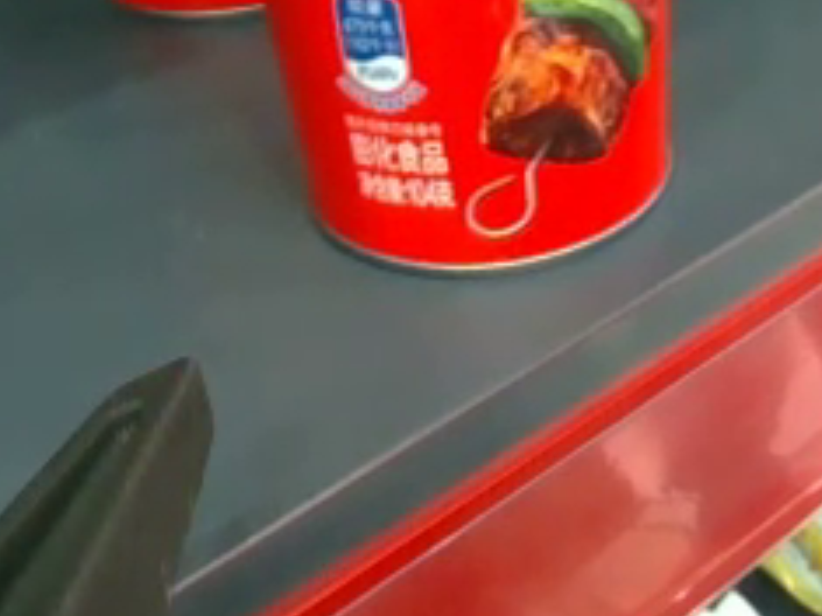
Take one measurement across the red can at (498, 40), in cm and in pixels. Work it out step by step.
Real size ≈ 6.2 cm
Edge pixels: (274, 40), (666, 40)
Size in the image = 666 - 274 = 392 px
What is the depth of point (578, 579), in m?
0.172
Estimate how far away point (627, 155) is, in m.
0.191
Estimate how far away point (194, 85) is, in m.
0.251
